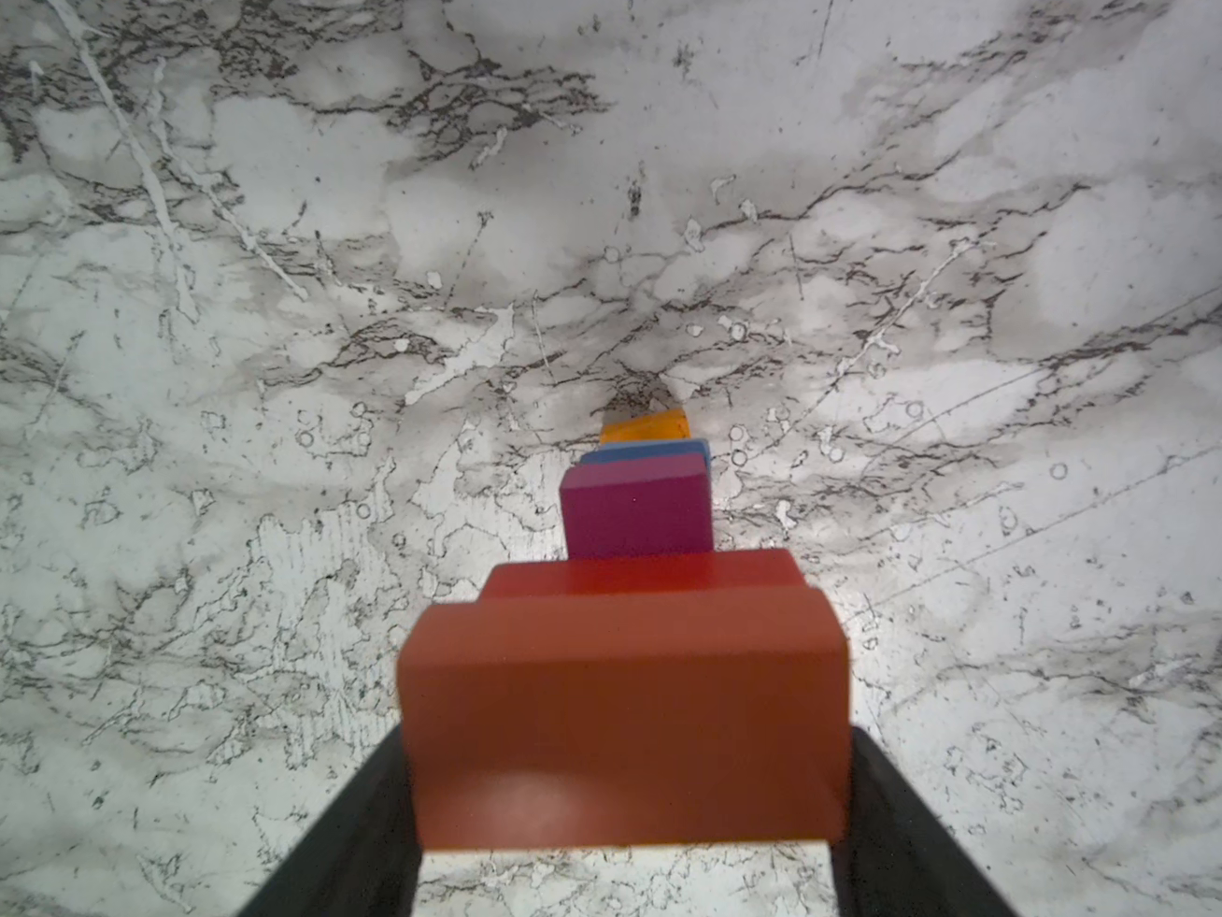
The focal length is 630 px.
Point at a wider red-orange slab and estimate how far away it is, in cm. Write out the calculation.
Position in the image: (601, 717)
Edge pixels: (402, 722), (847, 712)
Span in the image = √((847 - 402)² + (722 - 712)²) = 445 px
True span ≈ 5.9 cm
Distance = focal length × true span / span in the image = 630 × 5.9 / 445 = 8.4 cm
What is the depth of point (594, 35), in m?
0.191
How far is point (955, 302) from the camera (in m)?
0.203
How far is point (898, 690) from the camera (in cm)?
23.1
